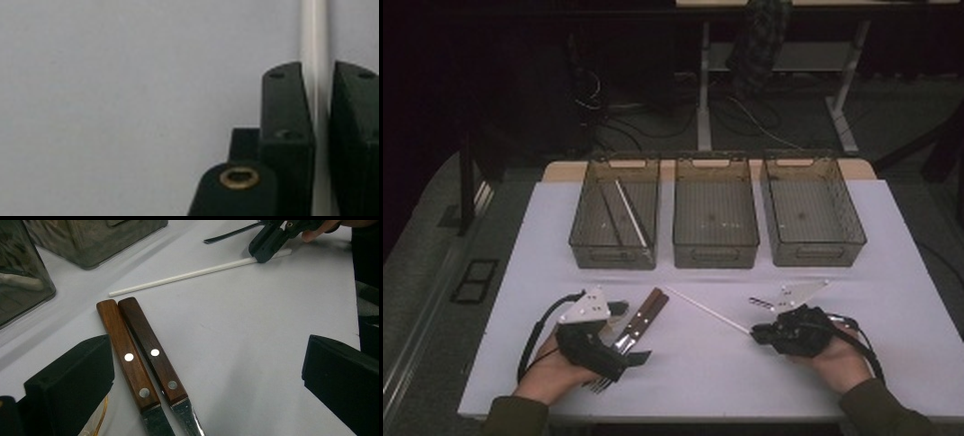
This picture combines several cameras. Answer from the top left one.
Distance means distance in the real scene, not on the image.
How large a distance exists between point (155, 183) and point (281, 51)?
43 millimetres

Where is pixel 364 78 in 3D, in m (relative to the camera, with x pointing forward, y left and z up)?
(0.085, -0.032, 0.005)

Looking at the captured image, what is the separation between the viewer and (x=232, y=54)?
119 millimetres

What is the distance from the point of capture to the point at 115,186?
11.5cm

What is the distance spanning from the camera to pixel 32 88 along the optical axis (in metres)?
0.129

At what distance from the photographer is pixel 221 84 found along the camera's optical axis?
11.7 centimetres

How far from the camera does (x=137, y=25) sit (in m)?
0.129

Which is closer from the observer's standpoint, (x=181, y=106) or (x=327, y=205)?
(x=327, y=205)

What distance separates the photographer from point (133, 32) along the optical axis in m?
0.128

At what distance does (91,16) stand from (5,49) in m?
0.024

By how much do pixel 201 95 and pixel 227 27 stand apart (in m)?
0.019

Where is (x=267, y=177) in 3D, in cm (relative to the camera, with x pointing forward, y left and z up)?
(6.8, -1.1, -1.0)

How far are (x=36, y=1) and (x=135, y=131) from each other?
0.164ft

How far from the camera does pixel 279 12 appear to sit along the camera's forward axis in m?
0.120

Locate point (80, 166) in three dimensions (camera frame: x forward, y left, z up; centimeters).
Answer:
(11.9, 2.5, -1.3)

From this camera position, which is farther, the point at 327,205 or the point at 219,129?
the point at 219,129

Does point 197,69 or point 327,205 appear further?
point 197,69

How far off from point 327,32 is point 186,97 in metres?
0.039

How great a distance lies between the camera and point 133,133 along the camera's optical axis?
0.119 meters

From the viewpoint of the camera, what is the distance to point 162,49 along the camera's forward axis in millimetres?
124

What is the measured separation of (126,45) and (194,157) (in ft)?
0.117
